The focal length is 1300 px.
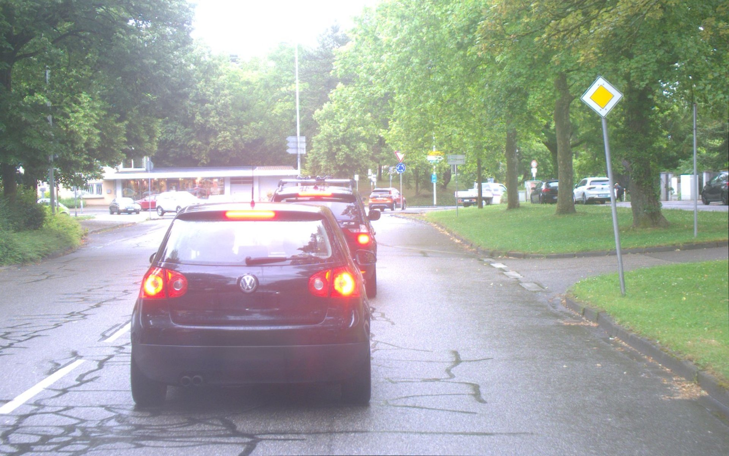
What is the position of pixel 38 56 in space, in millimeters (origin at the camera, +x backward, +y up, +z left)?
(-38609, 4924, 9604)

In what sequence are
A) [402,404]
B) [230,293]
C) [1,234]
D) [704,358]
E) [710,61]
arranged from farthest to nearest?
[1,234], [710,61], [704,358], [402,404], [230,293]

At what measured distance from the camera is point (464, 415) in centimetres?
940

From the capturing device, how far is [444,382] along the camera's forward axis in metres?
11.0

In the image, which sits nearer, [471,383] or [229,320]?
[229,320]

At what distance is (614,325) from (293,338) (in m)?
7.31

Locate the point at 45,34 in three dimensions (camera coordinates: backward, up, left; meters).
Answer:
(-34.38, 4.96, 8.36)

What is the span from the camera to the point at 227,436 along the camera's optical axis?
8612mm

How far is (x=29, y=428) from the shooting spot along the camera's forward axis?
8.64 m

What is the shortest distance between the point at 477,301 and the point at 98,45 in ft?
80.1

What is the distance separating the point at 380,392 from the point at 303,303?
177cm

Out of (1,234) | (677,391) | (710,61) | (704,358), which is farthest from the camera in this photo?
(1,234)

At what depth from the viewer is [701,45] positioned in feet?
93.2

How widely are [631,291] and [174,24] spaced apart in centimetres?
2038

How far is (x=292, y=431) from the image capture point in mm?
8783

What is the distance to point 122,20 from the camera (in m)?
39.0

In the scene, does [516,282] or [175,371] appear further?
[516,282]

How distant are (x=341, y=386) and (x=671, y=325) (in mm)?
6193

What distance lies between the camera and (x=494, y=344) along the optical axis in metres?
13.8

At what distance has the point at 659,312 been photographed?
15395 millimetres

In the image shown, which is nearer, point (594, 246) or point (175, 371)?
point (175, 371)

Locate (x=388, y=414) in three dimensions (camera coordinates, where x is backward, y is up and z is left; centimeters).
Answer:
(-932, -135, -19)

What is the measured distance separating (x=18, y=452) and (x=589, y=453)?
3.51m
